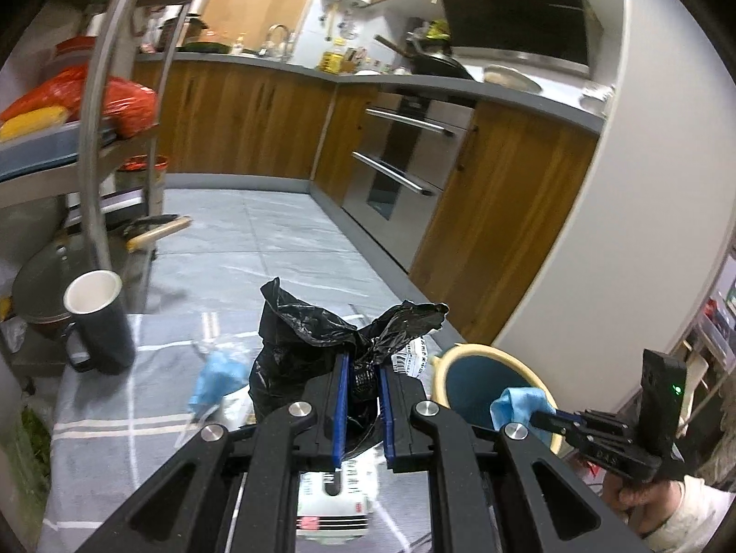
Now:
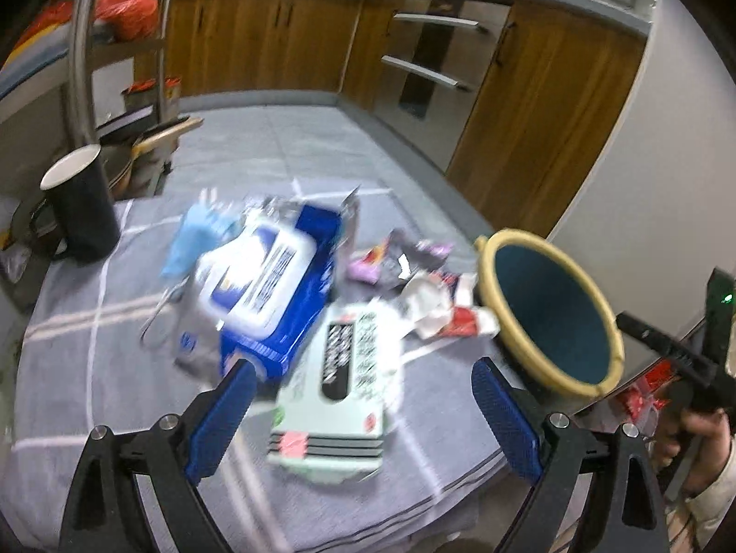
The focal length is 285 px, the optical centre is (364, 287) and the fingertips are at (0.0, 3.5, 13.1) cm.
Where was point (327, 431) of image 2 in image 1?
[331, 514]
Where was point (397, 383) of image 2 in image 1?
[373, 479]
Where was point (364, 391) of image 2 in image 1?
[353, 487]
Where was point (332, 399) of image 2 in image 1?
[332, 494]
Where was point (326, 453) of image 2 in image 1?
[331, 526]
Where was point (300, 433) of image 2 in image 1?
[313, 516]
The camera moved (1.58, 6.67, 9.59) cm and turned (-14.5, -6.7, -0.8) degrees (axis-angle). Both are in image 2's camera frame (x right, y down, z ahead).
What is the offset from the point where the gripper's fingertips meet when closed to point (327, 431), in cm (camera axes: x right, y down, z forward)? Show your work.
Same point in image 1: (331, 514)
Lens distortion: too large to triangulate
Depth ~ 15.5 cm
Right of the camera ~ -2.2 cm
Down from the camera ~ 8.7 cm
From the fingertips = (right, down, depth) - fingertips = (-2.2, 8.7, 15.5) - (0.0, 3.5, 13.1) = (-2.2, 5.2, 2.4) cm
If I closed now, would that point be between the fingertips? no
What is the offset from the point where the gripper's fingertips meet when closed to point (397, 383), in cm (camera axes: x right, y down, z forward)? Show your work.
Same point in image 1: (373, 479)
Lens distortion: too large to triangulate
Depth ~ 20.8 cm
Right of the camera ~ 2.5 cm
Down from the camera ~ 7.3 cm
From the fingertips = (right, down, depth) - fingertips = (2.5, 7.3, 20.8) - (0.0, 3.5, 13.1) = (2.5, 3.8, 7.7) cm
If I closed now, would that point be between the fingertips? no
